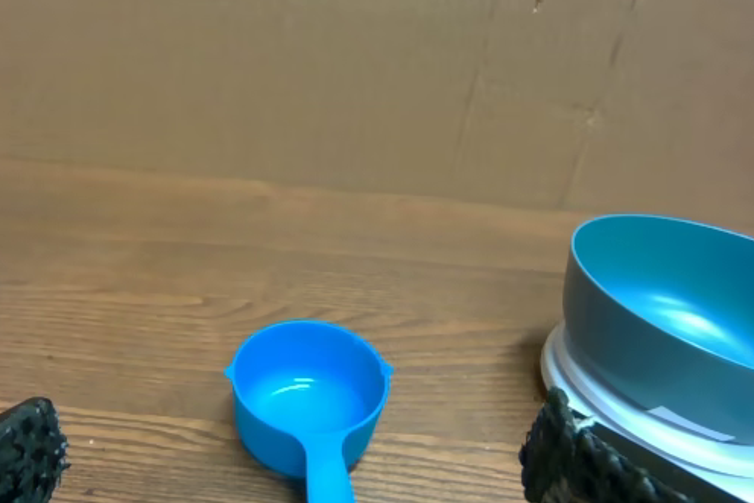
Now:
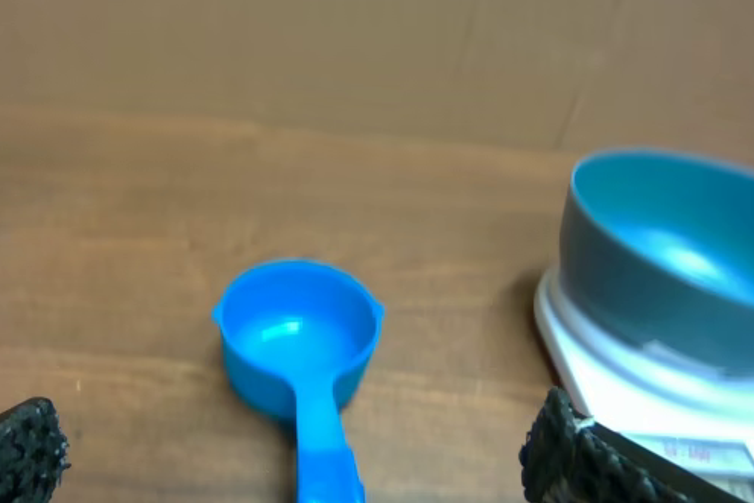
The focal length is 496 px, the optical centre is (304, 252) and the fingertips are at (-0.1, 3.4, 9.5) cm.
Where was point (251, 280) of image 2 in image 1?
[263, 339]
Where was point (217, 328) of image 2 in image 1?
[229, 386]
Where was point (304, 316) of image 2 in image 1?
[315, 375]
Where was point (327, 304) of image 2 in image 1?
[337, 364]
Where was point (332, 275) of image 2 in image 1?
[340, 336]
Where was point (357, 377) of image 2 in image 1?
[366, 437]
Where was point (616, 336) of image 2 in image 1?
[622, 399]
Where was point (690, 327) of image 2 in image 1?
[693, 389]
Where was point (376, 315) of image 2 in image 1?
[384, 375]
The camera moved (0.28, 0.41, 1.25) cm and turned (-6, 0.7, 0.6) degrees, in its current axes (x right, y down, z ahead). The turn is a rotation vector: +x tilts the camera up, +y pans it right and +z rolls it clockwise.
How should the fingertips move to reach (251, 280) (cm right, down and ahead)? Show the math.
In image 1: (263, 339)
Lens distortion: small
Without the rotation = (263, 339) rotated by (6, -0.7, -0.6) degrees = (258, 287)
Shift in x = 258 - 251 = 7 px, too small to triangulate
Depth ≈ 28.7 cm
Right of the camera = (x - centre x) · depth / focal length = (251 - 304) · 28.7 / 496 = -3.1 cm
Down from the camera = (y - centre y) · depth / focal length = (280 - 252) · 28.7 / 496 = 1.6 cm
From the fingertips = (right, down, depth) - fingertips = (-3.1, 1.6, 28.7) - (-0.1, 3.4, 9.5) = (-3.0, -1.8, 19.2) cm
Would closing now pinch that exact spot? no
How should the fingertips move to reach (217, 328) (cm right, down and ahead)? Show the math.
In image 1: (229, 386)
Lens distortion: small
Without the rotation = (229, 386) rotated by (6, -0.7, -0.6) degrees = (226, 333)
Shift in x = 226 - 217 = 9 px, too small to triangulate
Depth ≈ 31.5 cm
Right of the camera = (x - centre x) · depth / focal length = (217 - 304) · 31.5 / 496 = -5.5 cm
Down from the camera = (y - centre y) · depth / focal length = (328 - 252) · 31.5 / 496 = 4.8 cm
From the fingertips = (right, down, depth) - fingertips = (-5.5, 4.8, 31.5) - (-0.1, 3.4, 9.5) = (-5.4, 1.4, 22.0) cm
Would closing now pinch that exact spot? no
